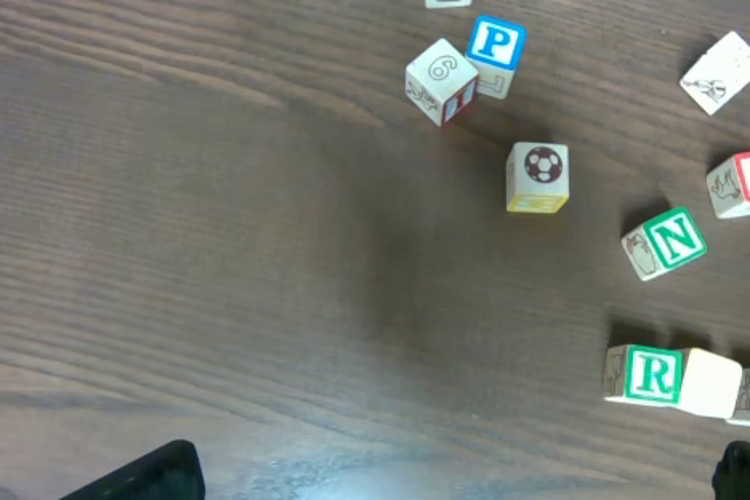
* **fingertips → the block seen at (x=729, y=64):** 12in.
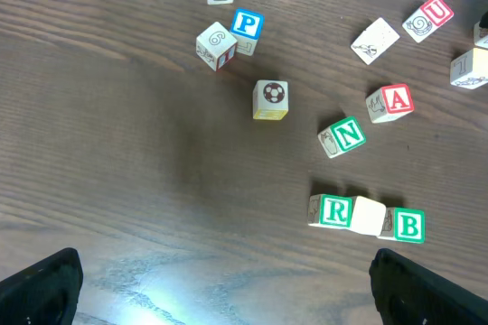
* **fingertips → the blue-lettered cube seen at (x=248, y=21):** 11in.
